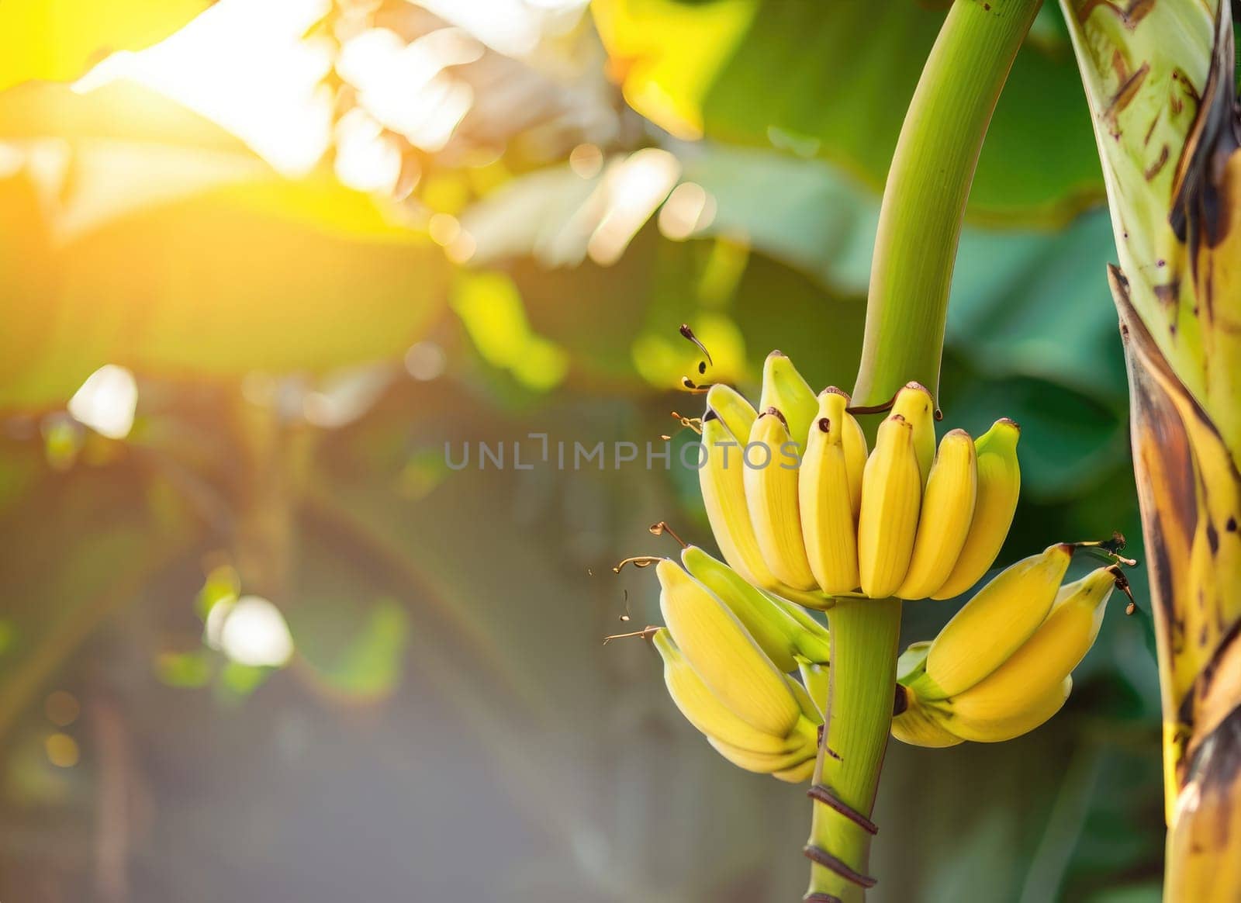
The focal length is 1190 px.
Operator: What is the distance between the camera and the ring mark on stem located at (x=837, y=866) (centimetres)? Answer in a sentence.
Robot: It's roughly 67.8 cm from the lens.
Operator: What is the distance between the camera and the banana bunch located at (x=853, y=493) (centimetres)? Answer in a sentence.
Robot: It's roughly 68.8 cm from the lens.
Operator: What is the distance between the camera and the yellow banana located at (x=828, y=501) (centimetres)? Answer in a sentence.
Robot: It's roughly 66.9 cm from the lens.
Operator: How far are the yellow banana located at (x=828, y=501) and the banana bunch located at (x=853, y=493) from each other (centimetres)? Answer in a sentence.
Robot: That's roughly 2.6 cm.
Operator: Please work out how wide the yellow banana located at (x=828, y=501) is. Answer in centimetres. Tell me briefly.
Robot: Around 2.9 cm, I'd say.
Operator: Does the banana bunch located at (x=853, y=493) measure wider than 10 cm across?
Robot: yes
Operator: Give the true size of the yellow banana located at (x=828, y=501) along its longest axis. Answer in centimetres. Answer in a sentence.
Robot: It's 11.3 cm long.
